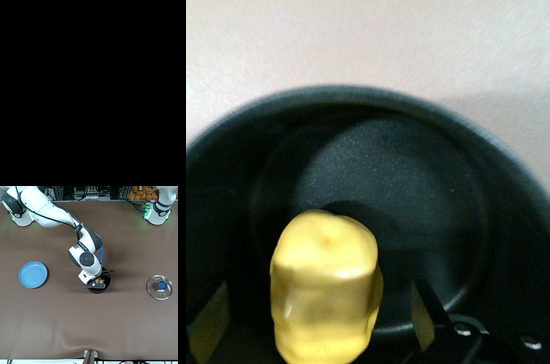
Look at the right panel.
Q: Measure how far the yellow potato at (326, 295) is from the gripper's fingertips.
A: About 0.017 meters.
